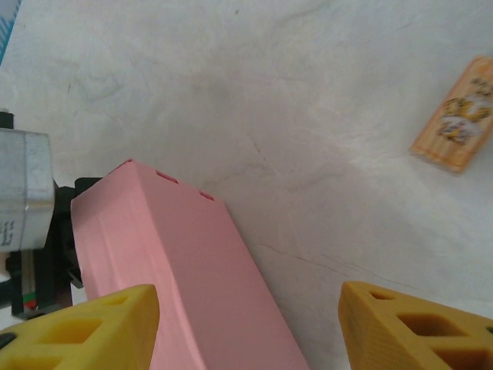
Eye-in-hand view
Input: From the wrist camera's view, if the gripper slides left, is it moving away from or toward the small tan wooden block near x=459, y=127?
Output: Away from.
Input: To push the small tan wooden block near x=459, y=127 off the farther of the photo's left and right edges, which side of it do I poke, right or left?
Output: Right.
